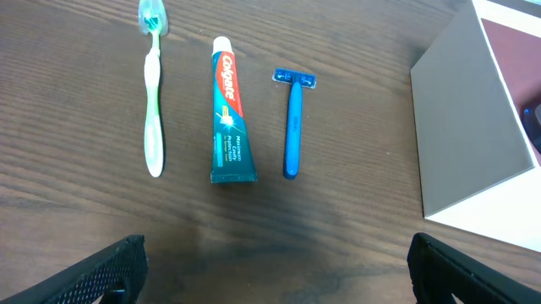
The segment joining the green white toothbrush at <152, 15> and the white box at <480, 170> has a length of 298 mm.
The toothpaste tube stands 21 mm high.
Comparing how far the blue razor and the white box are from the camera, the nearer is the white box.
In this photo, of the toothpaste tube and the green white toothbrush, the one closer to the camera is the toothpaste tube.
